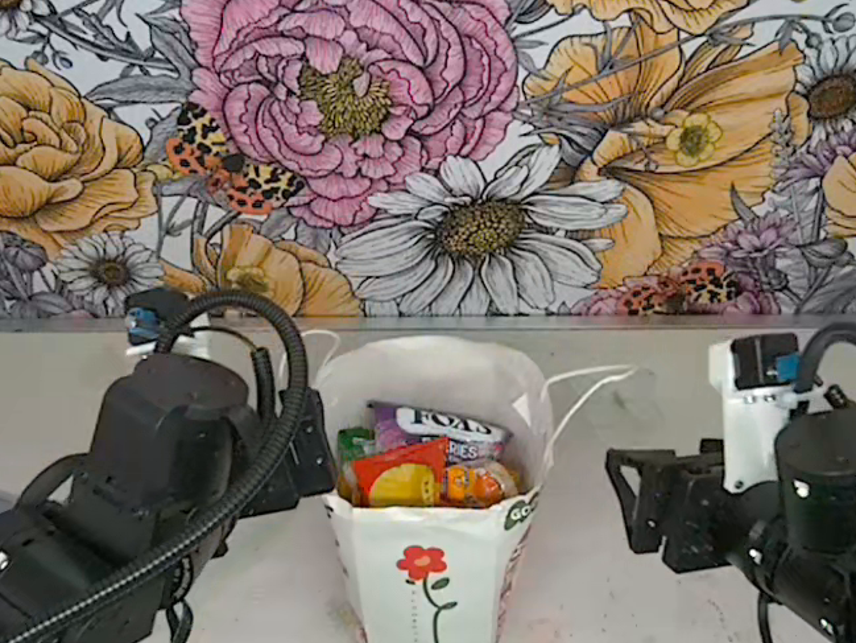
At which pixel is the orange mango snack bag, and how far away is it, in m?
(464, 485), 0.826 m
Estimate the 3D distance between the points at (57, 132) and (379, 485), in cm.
54.5
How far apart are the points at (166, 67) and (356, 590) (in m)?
0.563
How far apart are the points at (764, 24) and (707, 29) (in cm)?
5.5
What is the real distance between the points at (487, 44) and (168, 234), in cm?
42.5
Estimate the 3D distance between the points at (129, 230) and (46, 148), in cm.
13.0
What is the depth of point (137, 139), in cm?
106.5
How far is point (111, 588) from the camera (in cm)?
42.4
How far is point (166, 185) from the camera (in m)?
1.110
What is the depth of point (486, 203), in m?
1.138
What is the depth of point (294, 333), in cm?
50.4
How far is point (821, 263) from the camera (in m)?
1.222
